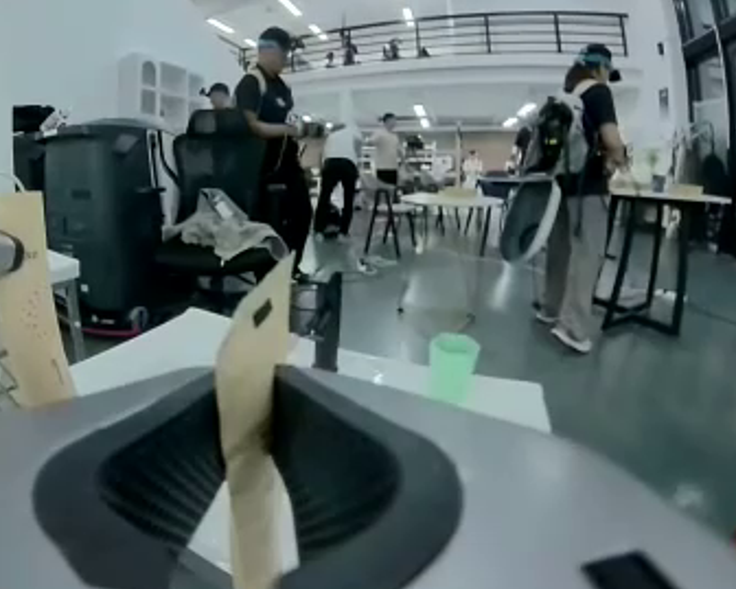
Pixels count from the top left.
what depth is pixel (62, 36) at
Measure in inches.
Somewhere near 48.8 inches.
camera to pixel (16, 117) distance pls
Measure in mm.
Roughly 1004 millimetres from the viewpoint.
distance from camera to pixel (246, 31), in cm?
624.4 centimetres from the camera.
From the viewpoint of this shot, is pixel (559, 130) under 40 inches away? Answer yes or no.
no
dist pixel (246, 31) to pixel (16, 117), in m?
~7.785 metres
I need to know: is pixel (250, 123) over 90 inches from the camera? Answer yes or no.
no
